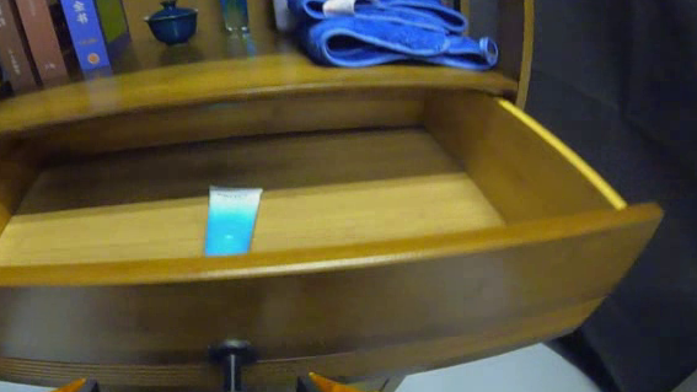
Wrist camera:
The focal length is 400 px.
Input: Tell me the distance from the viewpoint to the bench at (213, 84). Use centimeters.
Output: About 30.8 cm
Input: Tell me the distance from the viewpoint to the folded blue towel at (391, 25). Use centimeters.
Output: About 32.8 cm
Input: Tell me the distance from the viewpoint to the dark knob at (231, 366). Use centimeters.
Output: About 15.6 cm
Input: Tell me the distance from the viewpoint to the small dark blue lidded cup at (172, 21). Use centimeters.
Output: About 41.6 cm
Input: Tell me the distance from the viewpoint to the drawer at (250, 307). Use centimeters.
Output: About 14.3 cm
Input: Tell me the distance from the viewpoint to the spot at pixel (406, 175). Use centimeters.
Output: About 40.5 cm
